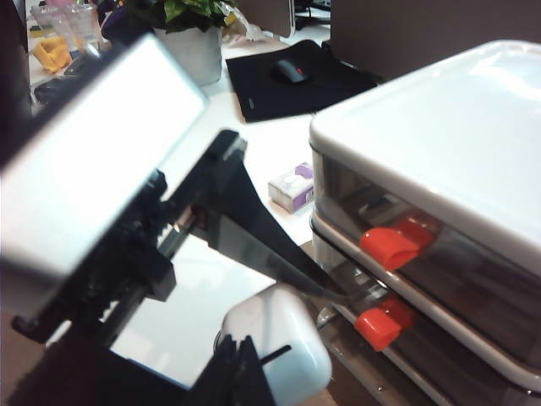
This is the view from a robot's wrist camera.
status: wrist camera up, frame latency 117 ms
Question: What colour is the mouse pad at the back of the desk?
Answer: The mouse pad is black.

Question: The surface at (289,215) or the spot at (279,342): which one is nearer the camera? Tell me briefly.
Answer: That's the spot at (279,342).

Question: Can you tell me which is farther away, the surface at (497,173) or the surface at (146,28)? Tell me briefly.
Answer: It's the surface at (146,28).

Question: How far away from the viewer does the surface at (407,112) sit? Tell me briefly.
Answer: I'd estimate 17.1 centimeters.

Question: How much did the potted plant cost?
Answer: Can't tell from the photo.

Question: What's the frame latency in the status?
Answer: 117 ms

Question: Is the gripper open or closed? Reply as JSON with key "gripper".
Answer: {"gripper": "open"}

